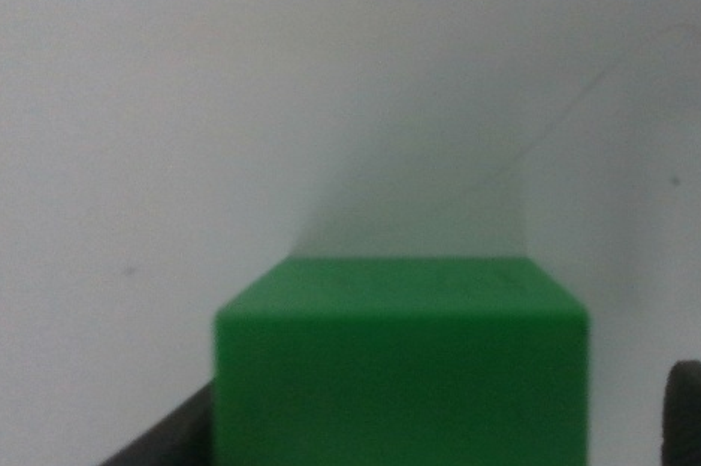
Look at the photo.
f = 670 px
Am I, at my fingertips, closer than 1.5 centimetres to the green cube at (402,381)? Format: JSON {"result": false}
